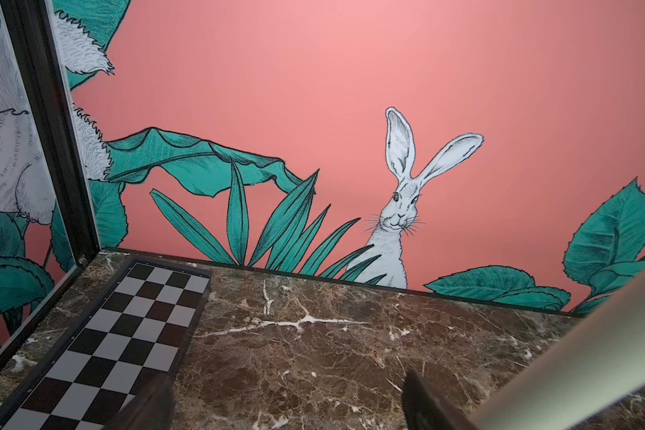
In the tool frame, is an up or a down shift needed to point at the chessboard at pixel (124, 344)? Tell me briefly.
The gripper should go down.
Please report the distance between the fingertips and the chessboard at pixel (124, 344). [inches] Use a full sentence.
The gap between the jaw tips and the chessboard at pixel (124, 344) is about 11.0 in.
